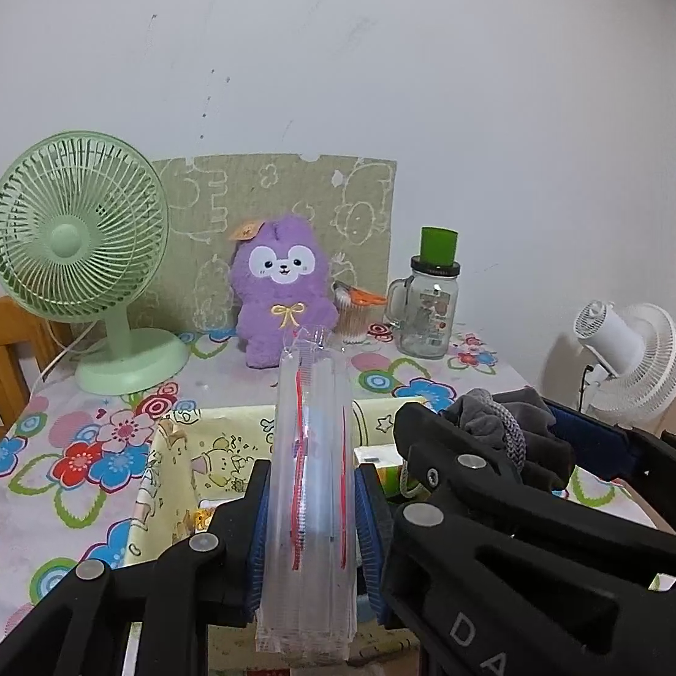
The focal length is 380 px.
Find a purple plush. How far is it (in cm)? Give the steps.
Pixel: (277, 276)
Edge pixels: (240, 298), (327, 282)
Size in the image = √((327 - 240)² + (298 - 282)²) = 88 px
Actual size ≈ 12.2 cm
Depth = focal length · actual size / size in the image = 380 · 12.2 / 88 = 52.7 cm
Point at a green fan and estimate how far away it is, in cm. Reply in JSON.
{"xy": [77, 215], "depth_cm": 29.6}
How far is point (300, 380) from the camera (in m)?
0.115
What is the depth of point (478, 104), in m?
0.479
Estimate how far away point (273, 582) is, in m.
0.083
